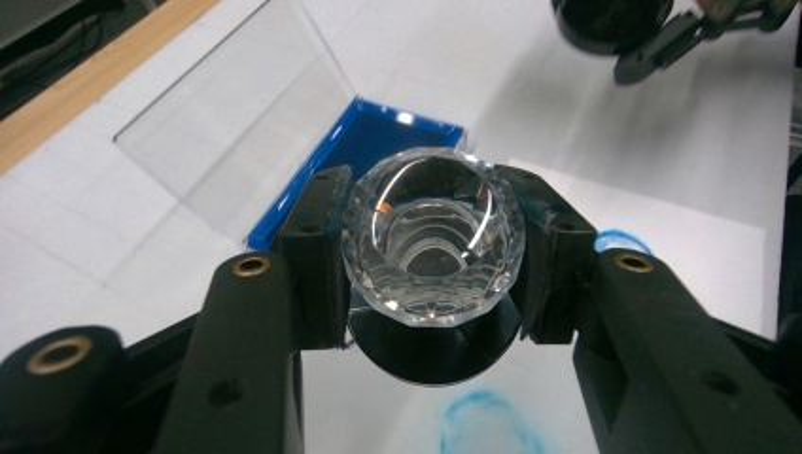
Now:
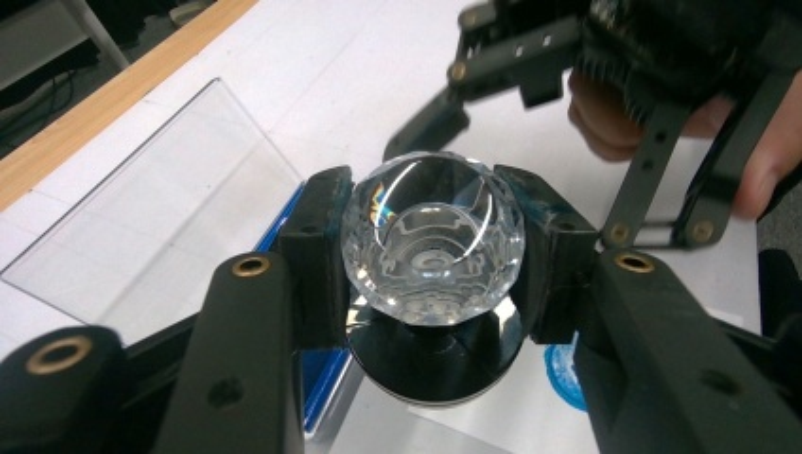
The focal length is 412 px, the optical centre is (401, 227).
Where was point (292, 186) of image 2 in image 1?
[345, 102]
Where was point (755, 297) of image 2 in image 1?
[779, 214]
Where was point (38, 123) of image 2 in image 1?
[69, 65]
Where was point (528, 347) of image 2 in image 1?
hidden
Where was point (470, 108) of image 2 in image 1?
[514, 40]
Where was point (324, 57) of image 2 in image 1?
out of view
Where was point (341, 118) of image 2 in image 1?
[389, 44]
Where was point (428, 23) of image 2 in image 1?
out of view
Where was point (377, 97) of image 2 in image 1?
[424, 26]
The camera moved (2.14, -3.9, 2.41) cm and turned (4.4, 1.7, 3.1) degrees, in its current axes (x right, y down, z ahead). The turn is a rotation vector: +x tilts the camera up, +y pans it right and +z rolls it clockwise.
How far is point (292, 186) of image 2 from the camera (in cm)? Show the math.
Match in image 1: (345, 102)
Lens distortion: small
Without the rotation = (345, 102) rotated by (-4.4, -1.7, -3.1) degrees = (328, 139)
Parallax in y = 139 - 186 = -47 px
Pixels from centre = 139 - 227 = -88 px
Depth = (focal length · move down - pixels from centre · move ahead) / parallax = (412 · (-3.9) - (-88) · 2.41) / (-47) = (-1606.8 - (-212.08)) / (-47) = -1394.72 / (-47) = 29.7 cm
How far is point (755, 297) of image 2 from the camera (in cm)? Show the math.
Match in image 1: (779, 214)
Lens distortion: small
Without the rotation = (779, 214) rotated by (-4.4, -1.7, -3.1) degrees = (756, 226)
Parallax in y = 226 - 297 = -71 px
Pixels from centre = 226 - 227 = -1 px
Depth = (focal length · move down - pixels from centre · move ahead) / parallax = (412 · (-3.9) - (-1) · 2.41) / (-71) = (-1606.8 - (-2.41)) / (-71) = -1604.39 / (-71) = 22.6 cm
